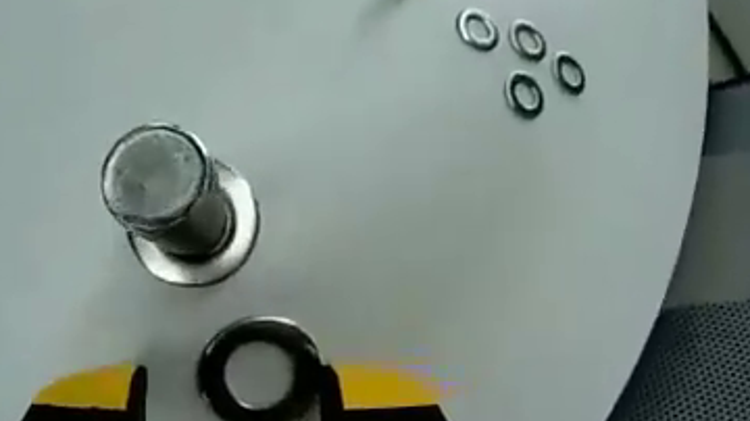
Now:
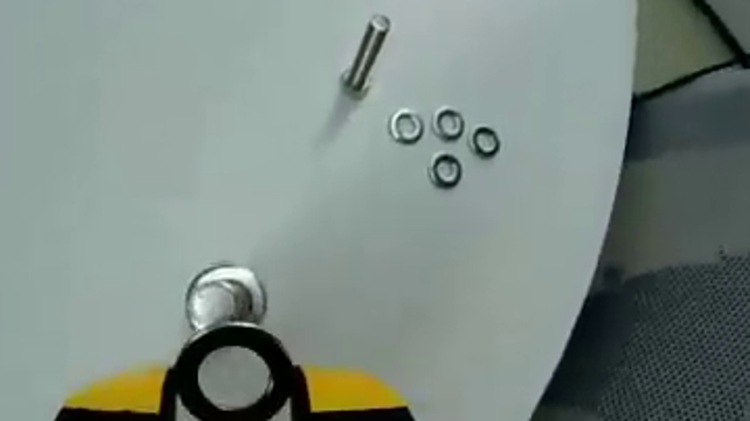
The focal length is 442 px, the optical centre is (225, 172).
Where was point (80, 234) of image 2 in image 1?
[14, 99]
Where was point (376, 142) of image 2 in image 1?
[437, 43]
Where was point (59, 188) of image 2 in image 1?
[3, 40]
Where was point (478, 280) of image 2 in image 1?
[556, 248]
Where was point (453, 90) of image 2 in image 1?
[532, 7]
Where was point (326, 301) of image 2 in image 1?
[354, 241]
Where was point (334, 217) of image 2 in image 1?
[378, 121]
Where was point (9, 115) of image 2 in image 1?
out of view
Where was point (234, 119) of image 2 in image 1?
out of view
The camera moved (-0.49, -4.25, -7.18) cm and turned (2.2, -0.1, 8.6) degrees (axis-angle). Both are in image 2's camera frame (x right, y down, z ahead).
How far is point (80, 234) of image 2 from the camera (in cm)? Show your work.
In image 1: (14, 99)
Lens distortion: too large to triangulate
Depth ≈ 22.3 cm
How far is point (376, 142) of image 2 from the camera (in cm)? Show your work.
In image 1: (437, 43)
Lens distortion: too large to triangulate
Depth ≈ 22.7 cm
